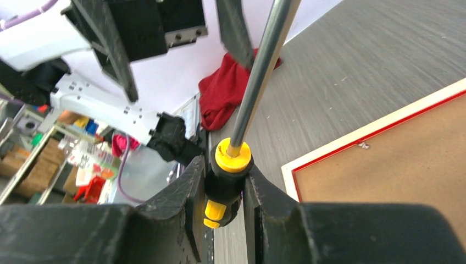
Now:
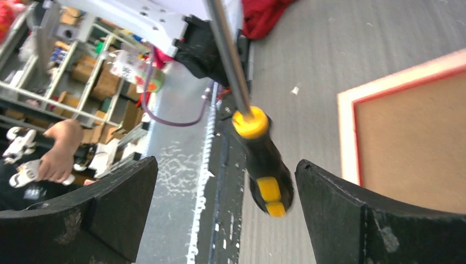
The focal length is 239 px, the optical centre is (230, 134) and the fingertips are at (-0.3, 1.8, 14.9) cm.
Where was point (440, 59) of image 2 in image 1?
[346, 136]
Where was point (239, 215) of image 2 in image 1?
out of view
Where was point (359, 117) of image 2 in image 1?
[297, 181]
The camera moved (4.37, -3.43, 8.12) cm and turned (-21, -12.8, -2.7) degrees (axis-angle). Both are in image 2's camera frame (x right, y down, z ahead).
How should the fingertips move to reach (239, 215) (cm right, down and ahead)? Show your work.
In image 1: out of view, so can't triangulate
Depth ≈ 36.8 cm
Right of the camera = (x − centre x) × depth / focal length = (239 − 230) × 36.8 / 239 = 1.4 cm
Down from the camera = (y − centre y) × depth / focal length = (215 − 134) × 36.8 / 239 = 12.5 cm
Offset = (right, down, depth) − fingertips = (1.4, 12.5, 36.8) − (-0.3, 1.8, 14.9) = (1.7, 10.7, 21.9) cm
Between the fingers? no
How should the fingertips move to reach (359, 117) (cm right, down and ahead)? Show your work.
In image 1: (297, 181)
Lens distortion: small
Corrected for the turn = (297, 181) rotated by (21, 12.8, 2.7) degrees = (359, 97)
Disparity in y = 97 − 117 = -20 px
Pixels from centre = 97 − 134 = -37 px
Depth = (focal length × move down − pixels from centre × move ahead) / disparity = (239 × (-3.43) − (-37) × 8.12) / (-20) = (-819.77 − (-300.44)) / (-20) = -519.33 / (-20) = 26.0 cm
Right of the camera ≈ 14.2 cm
Down from the camera ≈ -1.9 cm
Offset = (right, down, depth) − fingertips = (14.2, -1.9, 26.0) − (-0.3, 1.8, 14.9) = (14.5, -3.7, 11.1) cm
Between the fingers? no
